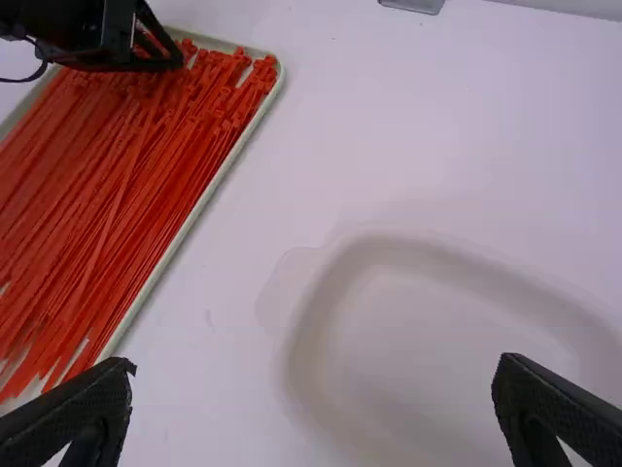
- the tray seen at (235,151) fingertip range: 0.269 m
